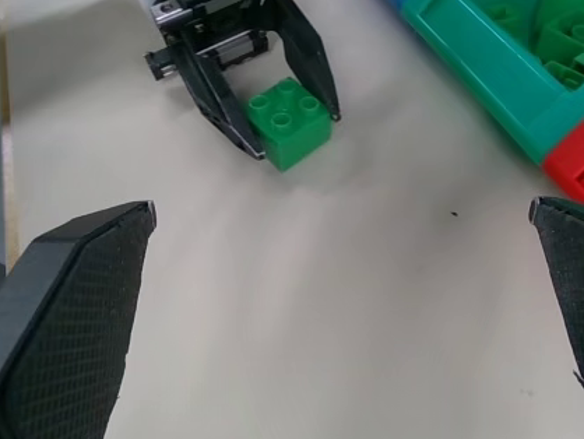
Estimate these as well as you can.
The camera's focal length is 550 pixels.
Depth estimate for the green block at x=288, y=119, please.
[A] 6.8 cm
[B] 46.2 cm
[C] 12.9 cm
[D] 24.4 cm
[D] 24.4 cm
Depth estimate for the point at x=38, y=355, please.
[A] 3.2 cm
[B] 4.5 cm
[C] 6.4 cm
[C] 6.4 cm
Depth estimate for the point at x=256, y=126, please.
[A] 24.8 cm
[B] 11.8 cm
[A] 24.8 cm
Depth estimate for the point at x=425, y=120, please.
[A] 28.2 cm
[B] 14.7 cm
[A] 28.2 cm
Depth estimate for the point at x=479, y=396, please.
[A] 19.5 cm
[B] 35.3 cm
[A] 19.5 cm
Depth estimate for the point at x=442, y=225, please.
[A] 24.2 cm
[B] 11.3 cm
[A] 24.2 cm
